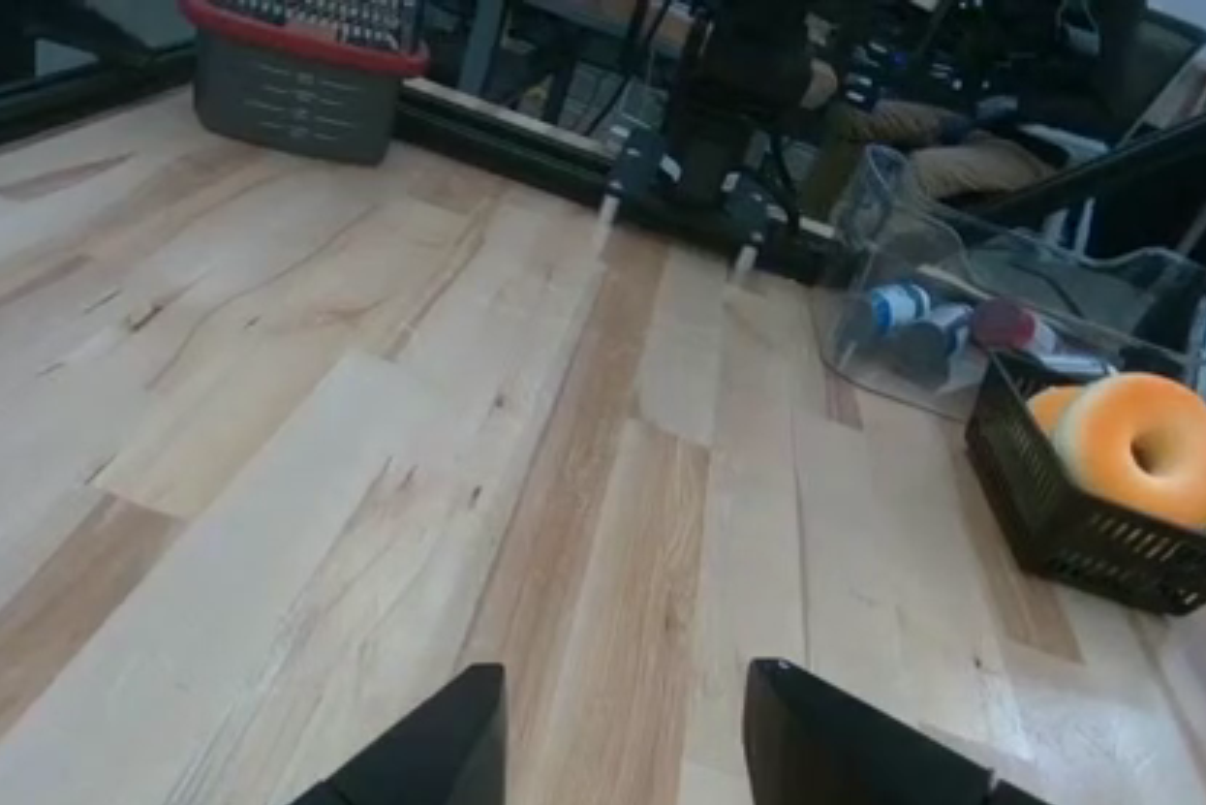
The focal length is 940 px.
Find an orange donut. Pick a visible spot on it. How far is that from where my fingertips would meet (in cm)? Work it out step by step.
Where the fingertips would meet: pixel (640, 697), depth ~ 11.0 cm
Orange donut: pixel (1143, 446), depth ~ 41.8 cm
Ahead = object depth - fingertip depth = 41.8 - 11.0 = 30.8 cm
Right of the fingertips ~ 25.5 cm
Down from the fingertips ~ -5.8 cm
Total distance = sqrt(ahead**2 + right**2 + down**2) = sqrt(30.8**2 + 25.5**2 + (-5.8)**2) = 40.4 cm
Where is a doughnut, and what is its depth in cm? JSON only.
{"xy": [1053, 402], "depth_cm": 46.9}
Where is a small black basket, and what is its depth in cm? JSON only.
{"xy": [1163, 568], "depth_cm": 43.5}
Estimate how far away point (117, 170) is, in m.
0.52
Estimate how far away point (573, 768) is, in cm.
27.9
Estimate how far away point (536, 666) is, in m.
0.31
